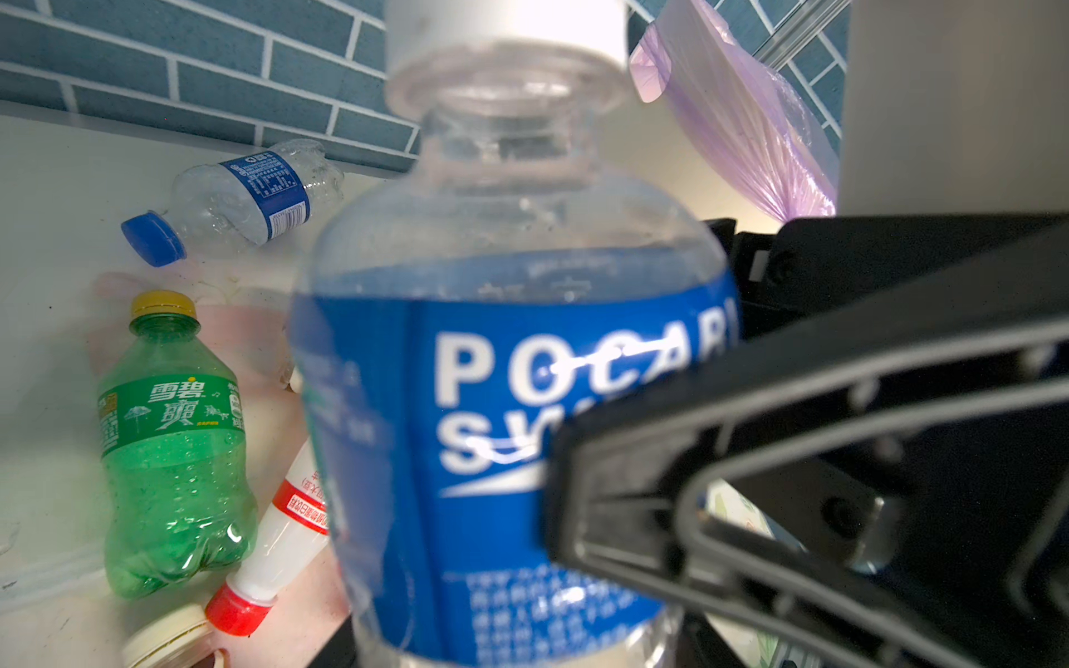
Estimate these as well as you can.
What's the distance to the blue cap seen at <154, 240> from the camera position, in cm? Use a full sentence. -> From the viewpoint of this photo, the blue cap seen at <154, 240> is 25.1 cm away.
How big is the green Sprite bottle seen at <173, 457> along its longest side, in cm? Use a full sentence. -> A ruler laid along the green Sprite bottle seen at <173, 457> would read about 16.0 cm.
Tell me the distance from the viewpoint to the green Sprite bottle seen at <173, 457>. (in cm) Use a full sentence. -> The estimated depth of the green Sprite bottle seen at <173, 457> from the camera is 19.4 cm.
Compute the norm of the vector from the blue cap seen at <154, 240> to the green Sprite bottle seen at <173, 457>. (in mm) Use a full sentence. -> distance from the blue cap seen at <154, 240> to the green Sprite bottle seen at <173, 457> is roughly 151 mm
